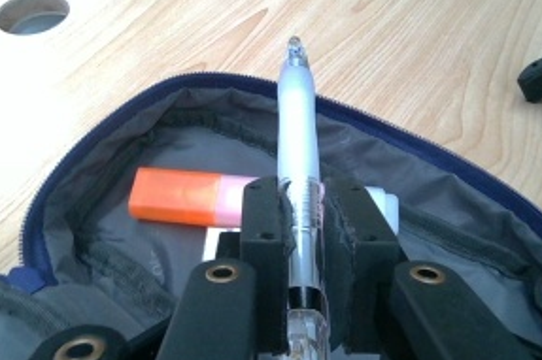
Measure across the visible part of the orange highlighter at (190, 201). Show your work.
Physical size ≈ 2.3 cm
Edges: (188, 222), (193, 171)
Apparent size = √((193 − 188)² + (222 − 171)²) = 51 px
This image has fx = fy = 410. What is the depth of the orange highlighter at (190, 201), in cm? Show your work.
Distance = focal length × physical size ÷ apparent size = 410 × 2.3 ÷ 51 = 18.5 cm
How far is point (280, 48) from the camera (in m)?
0.28
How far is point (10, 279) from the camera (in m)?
0.15
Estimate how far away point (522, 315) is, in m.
0.17
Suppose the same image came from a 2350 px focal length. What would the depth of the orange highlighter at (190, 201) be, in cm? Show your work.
Distance = focal length × physical size ÷ apparent size = 2350 × 2.3 ÷ 51 = 106.0 cm
